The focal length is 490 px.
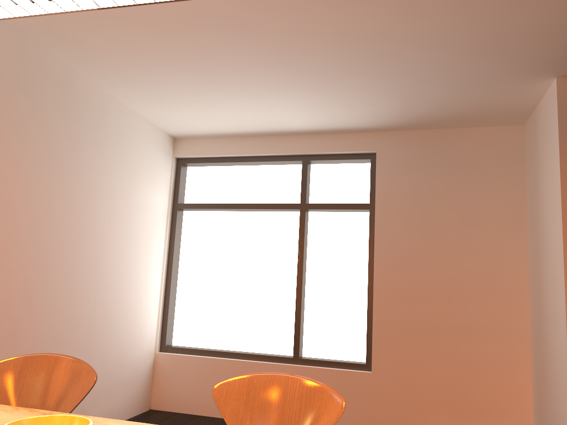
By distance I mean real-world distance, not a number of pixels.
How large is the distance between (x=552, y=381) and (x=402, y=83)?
2.55 m

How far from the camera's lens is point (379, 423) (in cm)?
461

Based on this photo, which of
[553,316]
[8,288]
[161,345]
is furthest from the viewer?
[161,345]

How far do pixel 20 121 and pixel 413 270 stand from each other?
3580 mm

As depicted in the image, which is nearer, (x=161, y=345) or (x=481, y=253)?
(x=481, y=253)

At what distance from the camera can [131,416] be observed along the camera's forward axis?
487cm

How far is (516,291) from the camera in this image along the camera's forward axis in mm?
4464

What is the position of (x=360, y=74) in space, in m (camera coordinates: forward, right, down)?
(3.82, 0.60, -1.07)

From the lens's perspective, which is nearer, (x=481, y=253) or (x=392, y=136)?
(x=481, y=253)

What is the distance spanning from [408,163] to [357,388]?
2262 mm

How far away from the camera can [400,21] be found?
305 centimetres

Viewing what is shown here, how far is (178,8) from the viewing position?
3.03 metres

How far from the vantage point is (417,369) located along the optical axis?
181 inches

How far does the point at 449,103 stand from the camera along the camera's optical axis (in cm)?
428

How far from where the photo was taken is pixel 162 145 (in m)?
5.42

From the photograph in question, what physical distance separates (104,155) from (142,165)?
25.2 inches

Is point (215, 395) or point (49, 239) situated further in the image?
point (49, 239)

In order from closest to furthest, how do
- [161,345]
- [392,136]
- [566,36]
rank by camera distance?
[566,36] → [392,136] → [161,345]

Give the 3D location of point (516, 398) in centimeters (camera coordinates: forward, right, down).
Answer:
(432, 205, 163)

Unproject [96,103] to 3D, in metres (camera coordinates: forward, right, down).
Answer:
(4.27, -1.63, -0.95)

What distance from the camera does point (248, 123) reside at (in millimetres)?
5041

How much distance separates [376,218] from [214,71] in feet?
7.12

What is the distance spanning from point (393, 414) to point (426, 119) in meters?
2.80
